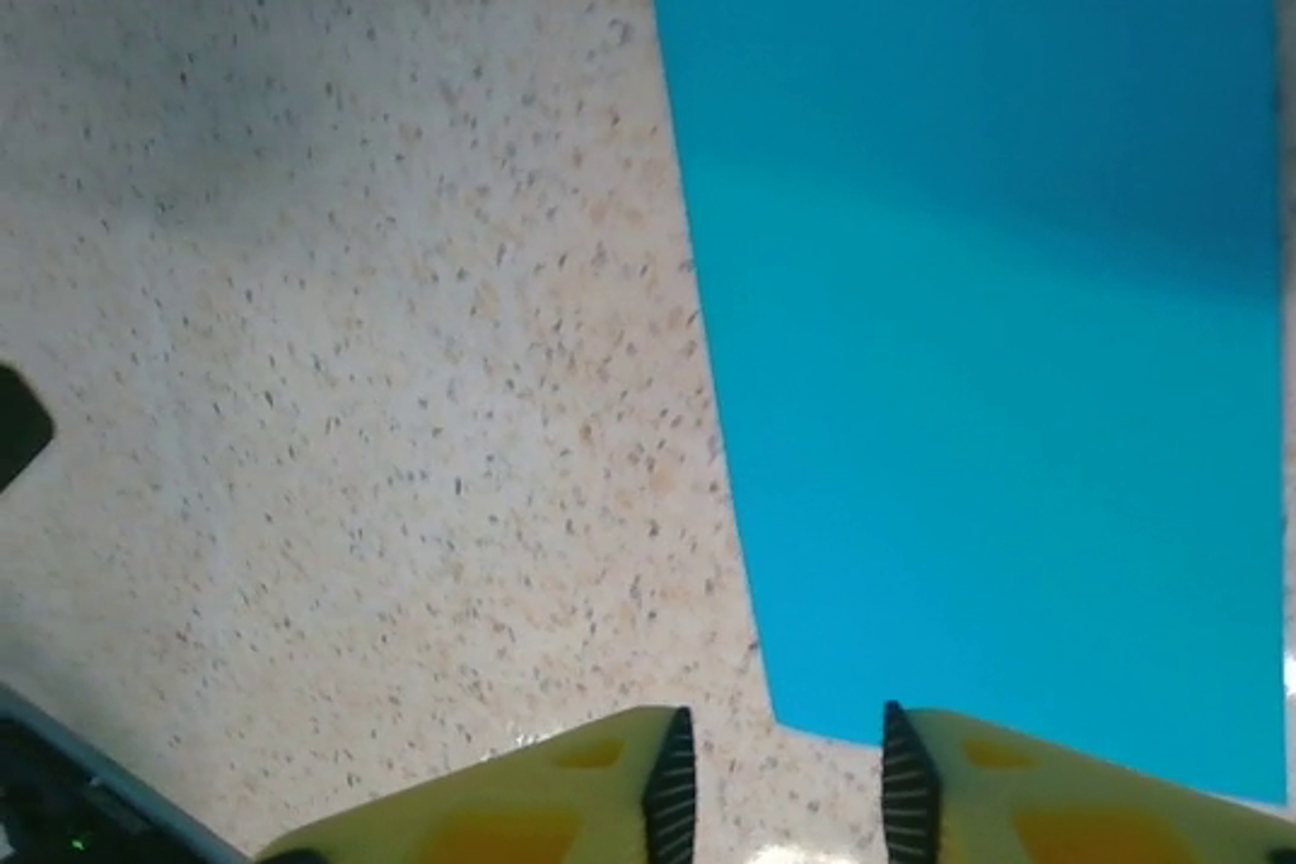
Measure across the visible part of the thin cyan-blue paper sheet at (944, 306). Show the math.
True size ≈ 9.7 cm
Edge pixels: (706, 311), (1278, 299)
Apparent size = √((1278 − 706)² + (311 − 299)²) = 572 px
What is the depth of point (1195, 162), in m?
0.13
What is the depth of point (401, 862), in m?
0.06
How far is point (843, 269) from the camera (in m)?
0.17
